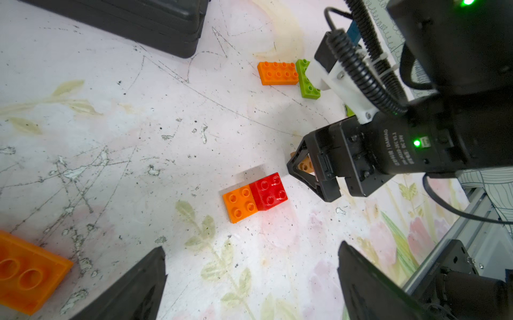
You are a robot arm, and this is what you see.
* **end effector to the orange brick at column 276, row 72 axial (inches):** 9
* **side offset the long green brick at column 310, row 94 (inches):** right: 4
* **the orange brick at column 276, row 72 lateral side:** right
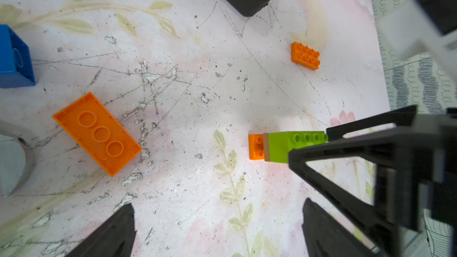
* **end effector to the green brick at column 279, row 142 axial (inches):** 4
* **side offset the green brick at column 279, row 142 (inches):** right: 3
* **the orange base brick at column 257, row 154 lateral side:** right
